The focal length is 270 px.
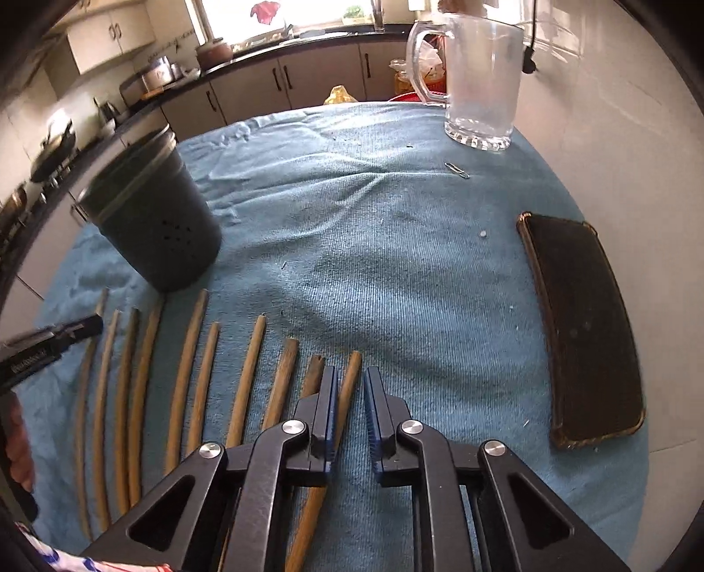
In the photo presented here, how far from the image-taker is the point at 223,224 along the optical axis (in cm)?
20.3

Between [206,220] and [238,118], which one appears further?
[238,118]

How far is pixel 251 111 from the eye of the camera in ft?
3.432

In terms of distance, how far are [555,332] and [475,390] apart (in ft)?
0.198

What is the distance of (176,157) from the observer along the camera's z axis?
12.6 centimetres

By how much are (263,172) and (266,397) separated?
212mm

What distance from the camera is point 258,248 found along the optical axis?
182 mm

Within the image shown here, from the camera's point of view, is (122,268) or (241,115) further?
(241,115)

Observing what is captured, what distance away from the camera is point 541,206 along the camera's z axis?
0.571 feet

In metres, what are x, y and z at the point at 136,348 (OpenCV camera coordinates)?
(-0.157, 0.033, 0.154)

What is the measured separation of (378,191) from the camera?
0.196 meters

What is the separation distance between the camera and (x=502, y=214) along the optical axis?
0.173 meters

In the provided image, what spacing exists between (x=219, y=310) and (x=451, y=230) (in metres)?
0.164

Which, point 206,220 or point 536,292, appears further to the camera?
point 206,220

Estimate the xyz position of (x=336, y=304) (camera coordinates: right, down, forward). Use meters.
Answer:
(-0.006, 0.000, 0.151)

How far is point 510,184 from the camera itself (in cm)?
19.1

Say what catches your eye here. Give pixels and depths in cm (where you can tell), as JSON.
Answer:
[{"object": "clear case", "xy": [580, 325]}, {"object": "small paper clip", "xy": [457, 170], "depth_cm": 20.3}, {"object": "clear glass mug", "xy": [477, 79]}]

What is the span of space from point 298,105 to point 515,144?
1210mm
